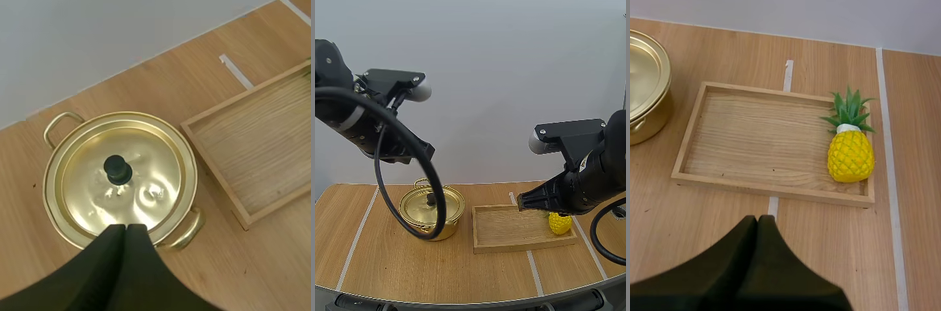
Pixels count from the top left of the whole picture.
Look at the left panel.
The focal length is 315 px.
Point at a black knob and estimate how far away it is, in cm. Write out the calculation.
Position in the image: (117, 168)
Endpoints: (111, 156), (124, 184)
Apparent size = √((124 - 111)² + (184 - 156)²) = 31 px
True size ≈ 3.3 cm
Distance = focal length · true size / apparent size = 315 · 3.3 / 31 = 33.5 cm
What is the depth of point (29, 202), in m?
0.420
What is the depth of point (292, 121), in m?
0.429
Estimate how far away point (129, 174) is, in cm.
33.6
